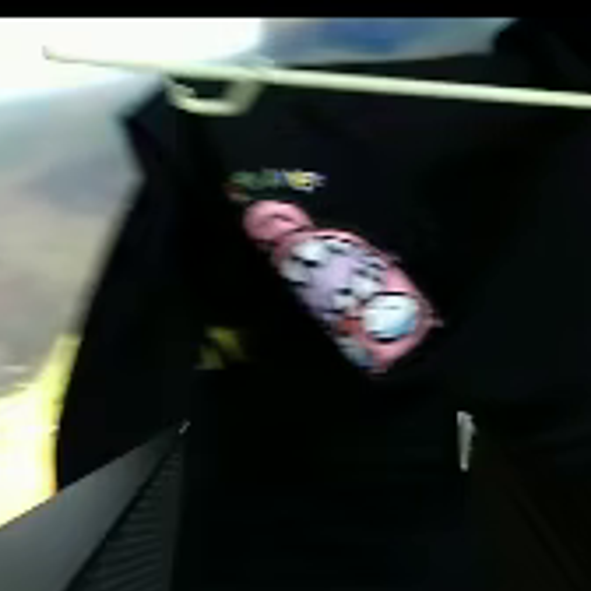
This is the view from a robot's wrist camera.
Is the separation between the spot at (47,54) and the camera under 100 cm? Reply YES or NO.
YES
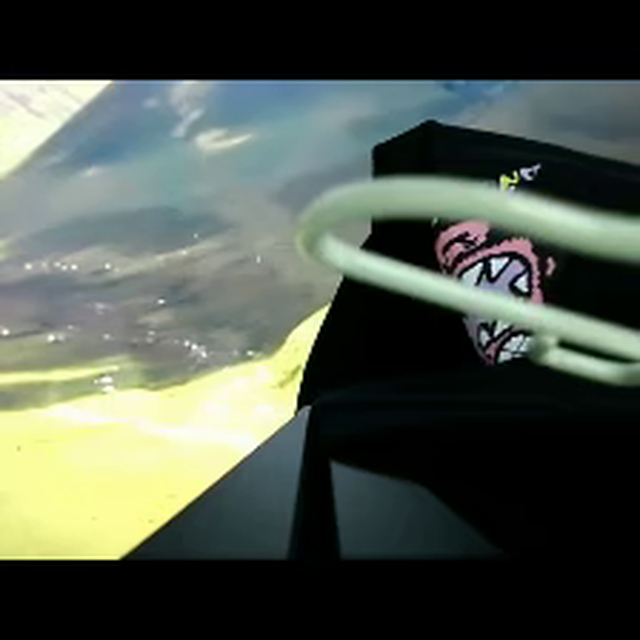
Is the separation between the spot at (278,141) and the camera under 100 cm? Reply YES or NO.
YES
